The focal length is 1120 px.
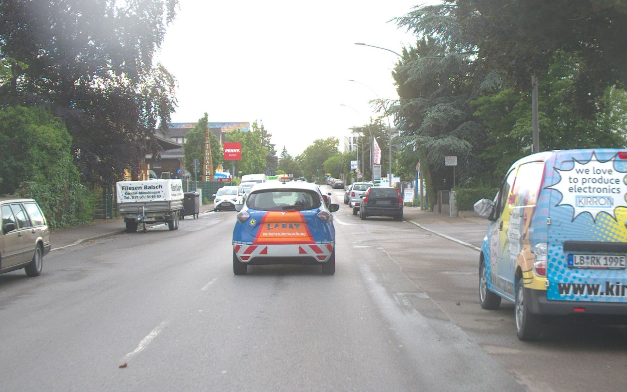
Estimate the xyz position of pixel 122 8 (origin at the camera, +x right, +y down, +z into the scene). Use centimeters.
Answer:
(-774, -747, 4600)

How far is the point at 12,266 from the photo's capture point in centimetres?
1794

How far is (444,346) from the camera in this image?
1039 cm

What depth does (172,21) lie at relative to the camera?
1814 inches

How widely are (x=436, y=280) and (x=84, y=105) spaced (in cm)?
2993

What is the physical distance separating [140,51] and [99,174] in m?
5.06

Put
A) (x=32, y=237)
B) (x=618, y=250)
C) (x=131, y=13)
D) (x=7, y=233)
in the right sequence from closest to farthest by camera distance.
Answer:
1. (x=618, y=250)
2. (x=7, y=233)
3. (x=32, y=237)
4. (x=131, y=13)

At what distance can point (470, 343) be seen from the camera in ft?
34.9

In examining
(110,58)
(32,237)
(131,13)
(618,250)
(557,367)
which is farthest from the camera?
(131,13)

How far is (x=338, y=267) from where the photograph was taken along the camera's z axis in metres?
17.7

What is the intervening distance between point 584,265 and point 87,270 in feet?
38.9

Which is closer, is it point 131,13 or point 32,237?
point 32,237

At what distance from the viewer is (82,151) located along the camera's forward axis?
132 ft

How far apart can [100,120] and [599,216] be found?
3958 cm

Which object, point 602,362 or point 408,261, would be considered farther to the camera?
point 408,261

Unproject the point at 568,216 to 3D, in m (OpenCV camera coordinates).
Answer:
(2.32, 0.22, 10.10)

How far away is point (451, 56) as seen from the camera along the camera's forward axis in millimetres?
47788

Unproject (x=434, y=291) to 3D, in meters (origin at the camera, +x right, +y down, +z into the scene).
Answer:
(1.70, 1.36, 15.41)

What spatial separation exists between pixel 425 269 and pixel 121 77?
2846 cm

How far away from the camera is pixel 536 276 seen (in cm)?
1043

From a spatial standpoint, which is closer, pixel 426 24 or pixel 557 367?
pixel 557 367

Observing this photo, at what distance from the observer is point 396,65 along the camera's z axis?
55.9m

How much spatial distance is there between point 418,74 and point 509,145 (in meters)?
5.39
